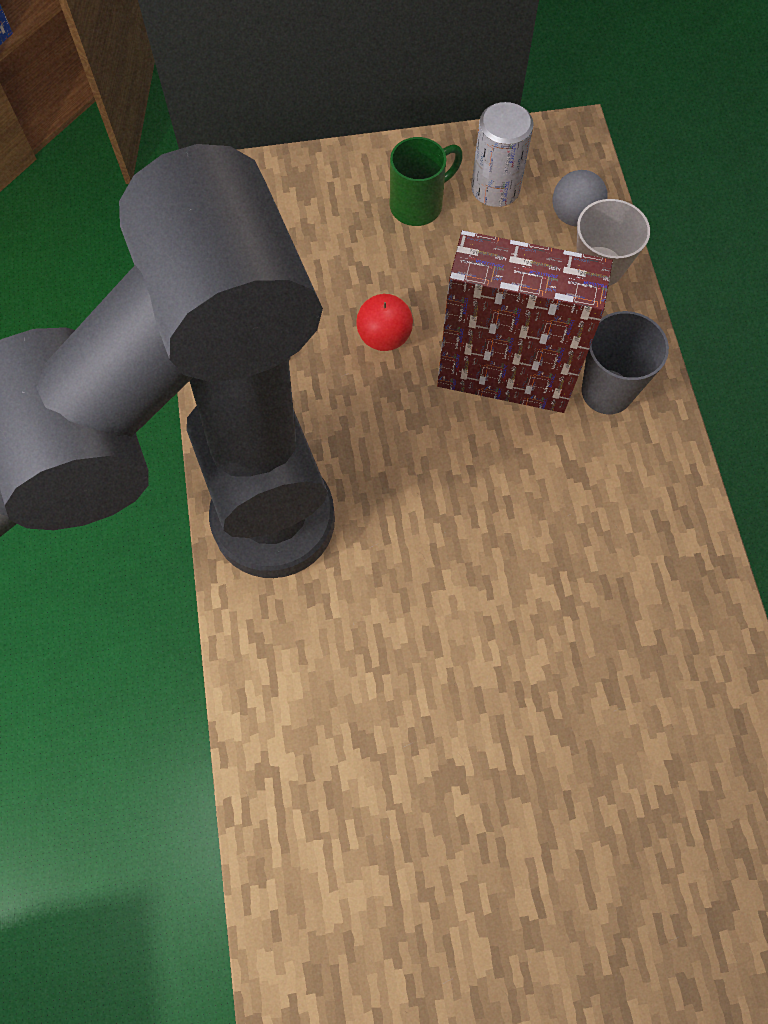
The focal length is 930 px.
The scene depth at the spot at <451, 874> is 0.934 m.
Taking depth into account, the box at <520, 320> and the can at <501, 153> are 0.297 m apart.
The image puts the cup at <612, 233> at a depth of 1.191 m.
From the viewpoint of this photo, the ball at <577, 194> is 1.170 m away.
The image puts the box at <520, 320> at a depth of 0.972 m.
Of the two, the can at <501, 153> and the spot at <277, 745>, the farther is the can at <501, 153>.
